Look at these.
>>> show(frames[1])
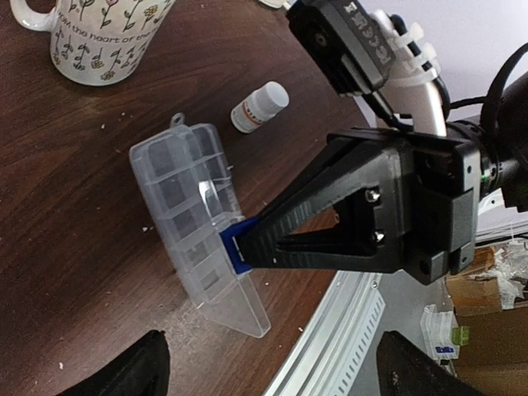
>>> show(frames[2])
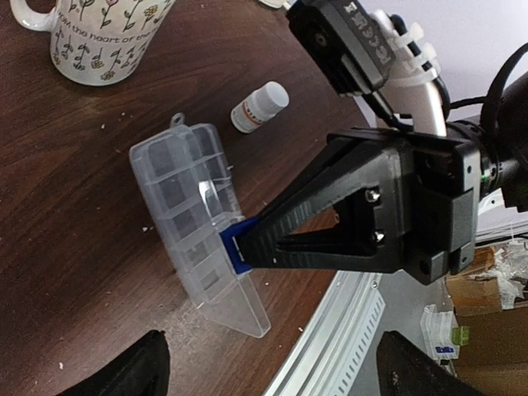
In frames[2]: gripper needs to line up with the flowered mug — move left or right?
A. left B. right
A
